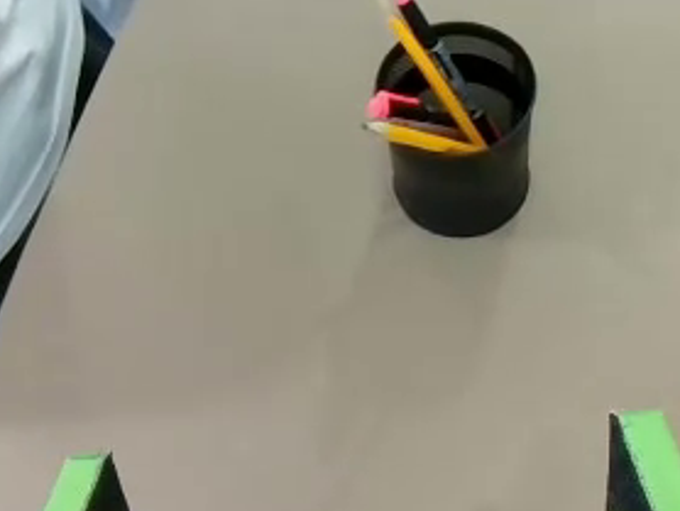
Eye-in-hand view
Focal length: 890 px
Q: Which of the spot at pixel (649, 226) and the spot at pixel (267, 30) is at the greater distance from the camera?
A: The spot at pixel (267, 30)
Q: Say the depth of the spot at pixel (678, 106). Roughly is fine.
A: About 531 millimetres
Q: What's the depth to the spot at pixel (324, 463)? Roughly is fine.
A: About 479 millimetres
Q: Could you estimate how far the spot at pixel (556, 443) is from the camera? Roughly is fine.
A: About 465 millimetres
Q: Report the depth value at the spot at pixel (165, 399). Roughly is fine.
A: About 508 millimetres
